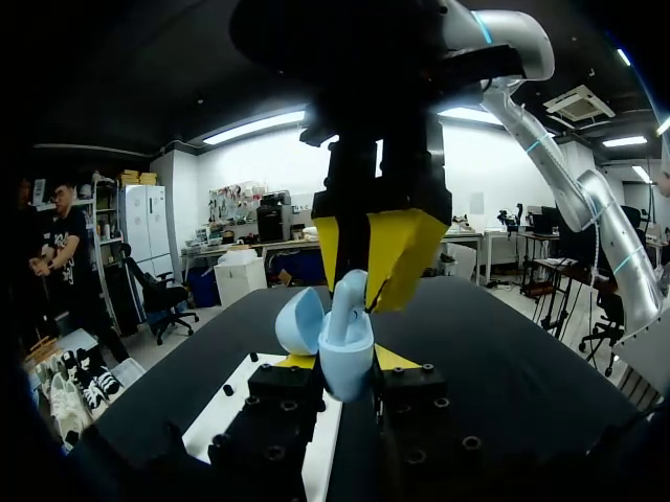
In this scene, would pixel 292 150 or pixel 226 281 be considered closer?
pixel 226 281

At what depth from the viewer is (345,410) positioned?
0.670 ft

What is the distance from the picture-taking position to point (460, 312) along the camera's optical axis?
410 millimetres

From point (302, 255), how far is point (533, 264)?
2.917 metres

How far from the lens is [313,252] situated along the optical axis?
9.360 feet

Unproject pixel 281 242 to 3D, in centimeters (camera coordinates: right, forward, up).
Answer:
(-85.8, 264.6, 26.3)

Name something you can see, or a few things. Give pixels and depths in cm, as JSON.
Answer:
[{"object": "light blue earbud case", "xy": [348, 361], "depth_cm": 9.0}, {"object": "pale blue earbud", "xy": [345, 303], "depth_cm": 9.7}]

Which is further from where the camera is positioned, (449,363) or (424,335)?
(424,335)

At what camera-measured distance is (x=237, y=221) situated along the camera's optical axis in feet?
10.169

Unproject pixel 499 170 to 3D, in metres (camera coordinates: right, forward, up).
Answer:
(2.334, 2.649, 1.443)

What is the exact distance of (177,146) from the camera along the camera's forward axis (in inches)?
96.20

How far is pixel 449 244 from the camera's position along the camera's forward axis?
2.752m

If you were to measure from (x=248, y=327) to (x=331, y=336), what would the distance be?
0.396 meters

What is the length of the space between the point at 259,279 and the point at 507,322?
2.320 meters

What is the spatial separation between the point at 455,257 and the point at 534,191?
81.13 inches

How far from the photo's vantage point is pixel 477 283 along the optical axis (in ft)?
7.697

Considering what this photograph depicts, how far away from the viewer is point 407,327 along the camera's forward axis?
0.381 metres

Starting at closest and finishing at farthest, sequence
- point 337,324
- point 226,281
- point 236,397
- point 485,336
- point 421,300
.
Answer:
1. point 337,324
2. point 236,397
3. point 485,336
4. point 421,300
5. point 226,281
